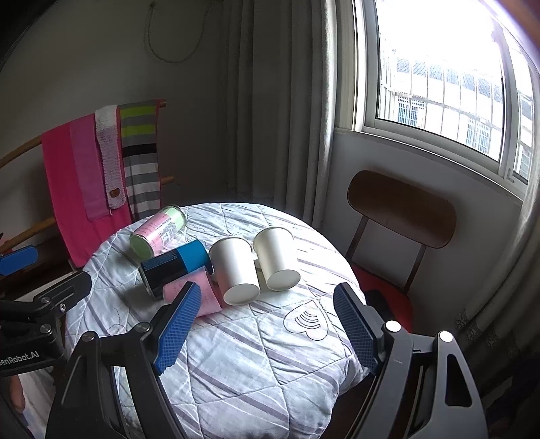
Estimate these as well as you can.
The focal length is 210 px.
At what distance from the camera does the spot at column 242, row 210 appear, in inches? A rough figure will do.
It's about 21 inches away.
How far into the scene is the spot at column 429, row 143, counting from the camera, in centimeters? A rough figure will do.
Approximately 59 centimeters.
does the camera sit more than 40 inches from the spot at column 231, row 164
yes
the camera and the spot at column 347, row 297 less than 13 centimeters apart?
yes
